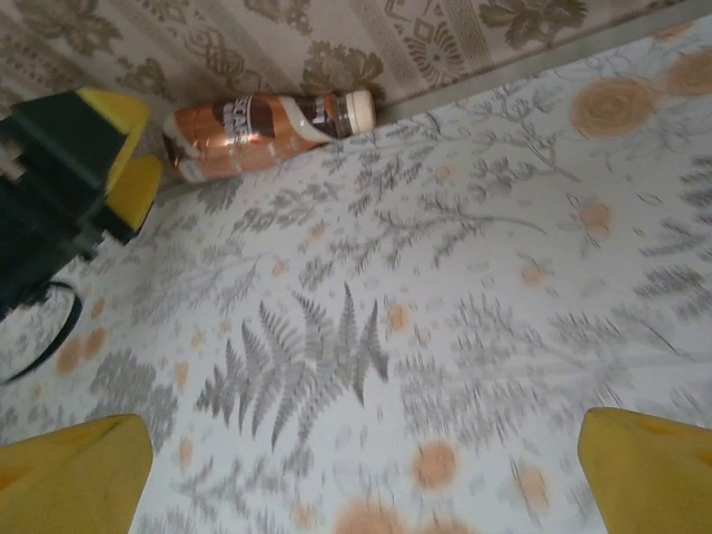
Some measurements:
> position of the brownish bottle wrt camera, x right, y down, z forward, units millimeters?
(-81, -100, 325)
